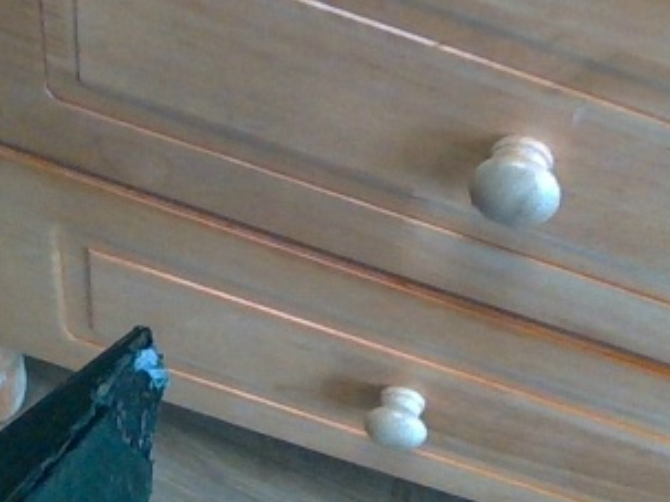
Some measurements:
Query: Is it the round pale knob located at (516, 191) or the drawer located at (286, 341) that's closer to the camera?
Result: The round pale knob
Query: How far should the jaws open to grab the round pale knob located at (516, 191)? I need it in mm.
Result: Roughly 23 millimetres
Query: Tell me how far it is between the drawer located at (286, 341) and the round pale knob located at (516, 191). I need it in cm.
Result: Roughly 15.2 centimetres
